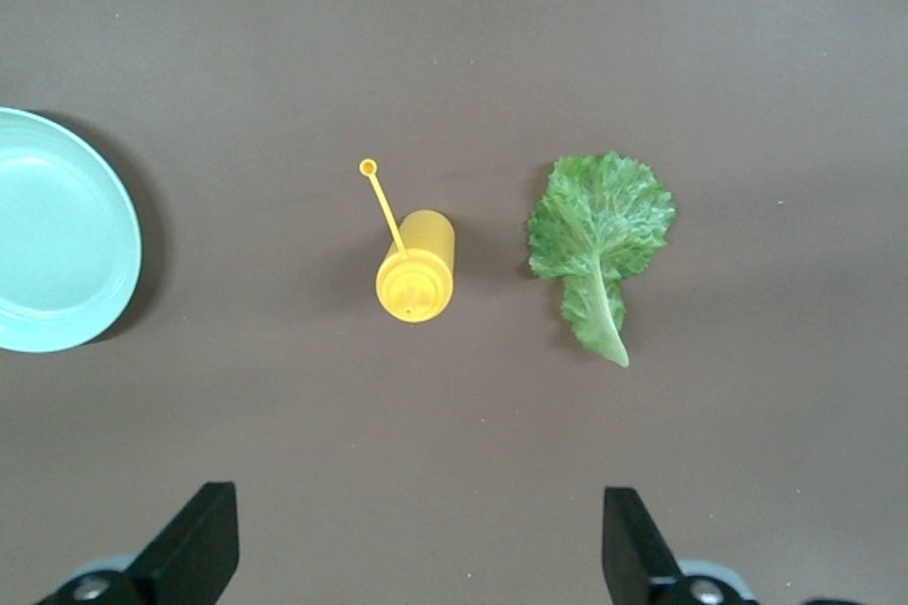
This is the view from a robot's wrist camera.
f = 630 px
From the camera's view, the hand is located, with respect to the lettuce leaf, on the left.
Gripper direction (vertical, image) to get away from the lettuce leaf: down.
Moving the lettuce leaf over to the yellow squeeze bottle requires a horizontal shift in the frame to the left.
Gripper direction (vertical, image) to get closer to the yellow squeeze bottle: up.
